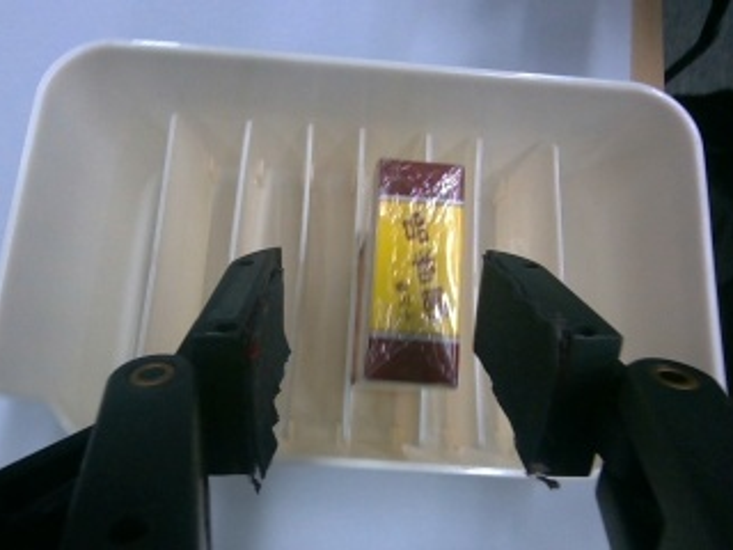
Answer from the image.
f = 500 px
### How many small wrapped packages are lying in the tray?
There is one small wrapped package in the tray.

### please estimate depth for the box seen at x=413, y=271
Around 125 millimeters

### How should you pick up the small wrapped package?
I should grip it gently by its two long sides so its shiny wrapping isn't torn or crushed.

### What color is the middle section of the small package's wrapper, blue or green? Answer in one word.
Yellow.

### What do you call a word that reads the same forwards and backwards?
A word that reads the same in both directions is called a palindrome.

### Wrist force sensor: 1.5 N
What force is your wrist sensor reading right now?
My wrist force sensor is reading 1.5 N.

